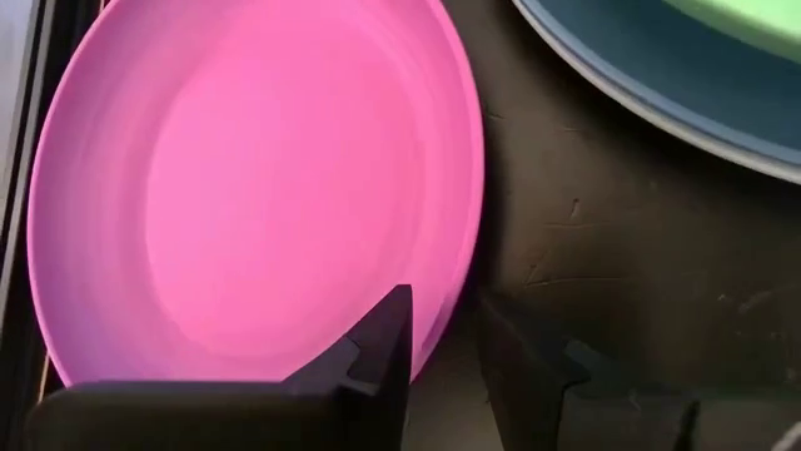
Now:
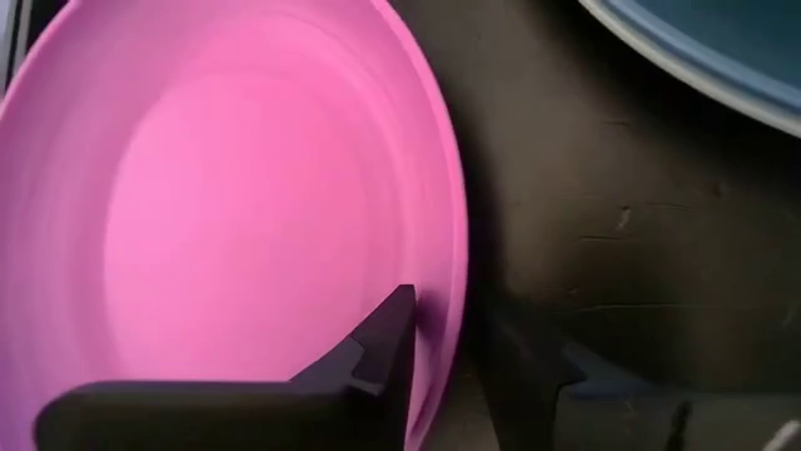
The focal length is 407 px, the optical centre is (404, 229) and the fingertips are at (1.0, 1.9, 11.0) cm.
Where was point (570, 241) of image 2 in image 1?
[536, 227]
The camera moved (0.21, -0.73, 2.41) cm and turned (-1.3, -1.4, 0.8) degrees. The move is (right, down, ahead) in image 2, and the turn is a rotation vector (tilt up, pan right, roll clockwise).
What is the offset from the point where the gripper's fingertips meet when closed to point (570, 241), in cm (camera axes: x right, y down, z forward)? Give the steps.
Match in image 1: (536, 227)
Lens distortion: small
Corrected for the turn = (536, 227) rotated by (1.3, 1.4, -0.8) degrees = (547, 216)
Disparity in y = 216 − 241 = -25 px
Pixels from centre = 216 − 229 = -13 px
Depth = (focal length × move down − pixels from centre × move ahead) / disparity = (407 × (-0.73) − (-13) × 2.41) / (-25) = (-297.11 − (-31.33)) / (-25) = -265.78 / (-25) = 10.6 cm
Right of the camera = (x − centre x) × depth / focal length = (570 − 404) × 10.6 / 407 = 4.3 cm
Down from the camera = (y − centre y) × depth / focal length = (241 − 229) × 10.6 / 407 = 0.3 cm
From the fingertips = (right, down, depth) − fingertips = (4.3, 0.3, 10.6) − (1.0, 1.9, 11.0) = (3.3, -1.6, -0.4) cm
Is that point where the fingertips would close? maybe
